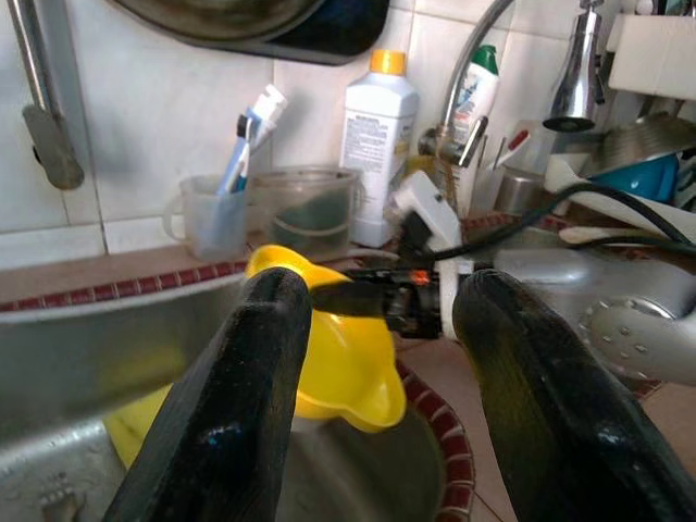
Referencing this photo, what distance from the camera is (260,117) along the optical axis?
1.408 ft

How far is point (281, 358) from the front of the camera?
2.77 inches

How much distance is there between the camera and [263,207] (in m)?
0.463

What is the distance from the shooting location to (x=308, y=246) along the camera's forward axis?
18.85 inches

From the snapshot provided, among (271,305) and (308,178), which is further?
(308,178)

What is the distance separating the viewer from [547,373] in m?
0.066

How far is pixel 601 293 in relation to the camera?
0.853ft

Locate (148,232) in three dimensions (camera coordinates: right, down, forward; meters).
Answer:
(-0.230, -0.029, 0.489)

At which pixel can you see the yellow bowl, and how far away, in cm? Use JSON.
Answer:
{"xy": [338, 348], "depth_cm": 34.5}

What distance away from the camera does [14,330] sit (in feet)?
1.203

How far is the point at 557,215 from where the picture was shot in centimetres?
78.7

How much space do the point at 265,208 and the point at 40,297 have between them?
8.76 inches

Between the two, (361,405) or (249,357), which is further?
(361,405)

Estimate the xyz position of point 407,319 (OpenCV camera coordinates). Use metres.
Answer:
(0.038, 0.043, 0.304)

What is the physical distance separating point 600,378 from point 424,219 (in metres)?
0.224

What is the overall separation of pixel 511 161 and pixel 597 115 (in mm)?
299

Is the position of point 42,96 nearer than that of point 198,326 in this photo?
Yes

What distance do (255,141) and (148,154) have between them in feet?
0.396
